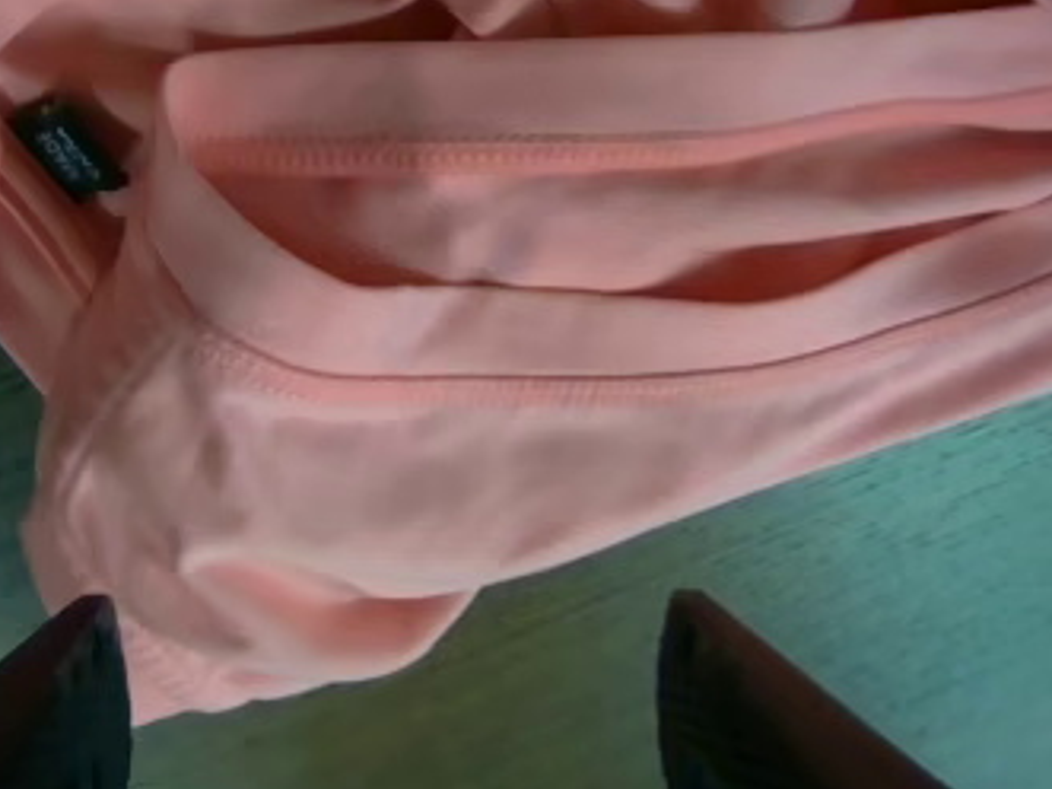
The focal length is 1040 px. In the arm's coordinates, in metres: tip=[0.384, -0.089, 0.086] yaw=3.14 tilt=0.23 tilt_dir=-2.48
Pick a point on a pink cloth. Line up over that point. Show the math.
Pink cloth: pixel (754, 77)
Spot straight below the gripper: (316, 371)
Error right in the image ≈ 0.074 m
Error up in the image ≈ 0.042 m
Image right, in the arm's axes = (cos(yaw), sin(yaw)) = (cos(3.14), sin(3.14)) = (-1.000, 0.002)
Image up, in the arm's axes = (-sin(yaw), cos(yaw)) = (-0.002, -1.000)
Move = error right * image right + error up * image up = 0.074 * (-1.000, 0.002) + 0.042 * (-0.002, -1.000) = (-0.074, -0.042) m
Goal = tip + move = (0.384, -0.089) + (-0.074, -0.042) = (0.310, -0.131) m
Length of the move = sqrt((-0.074)^2 + (-0.042)^2) = 0.085 m
Lined up before the move (within 0.02 m)? 0.085 >= 0.02, so no
